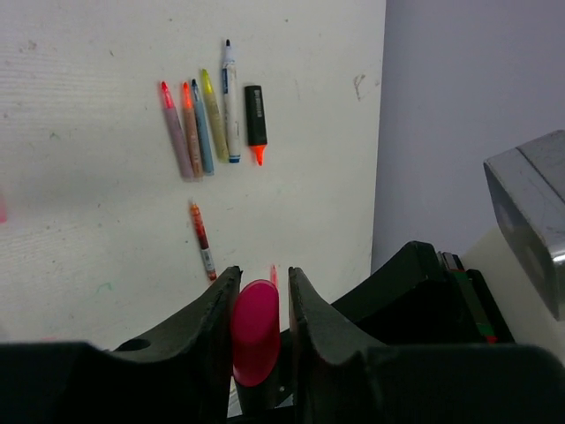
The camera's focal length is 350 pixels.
The point at column 222, row 296 is how far from the point at column 324, row 255? In cm, please. Return JSON.
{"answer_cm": 53.0}
The point at column 222, row 296 — depth? In cm, please. Return JSON.
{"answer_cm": 10.9}
How far back from the lens is the point at column 88, row 85? In cm, please. Return JSON.
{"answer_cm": 29.4}
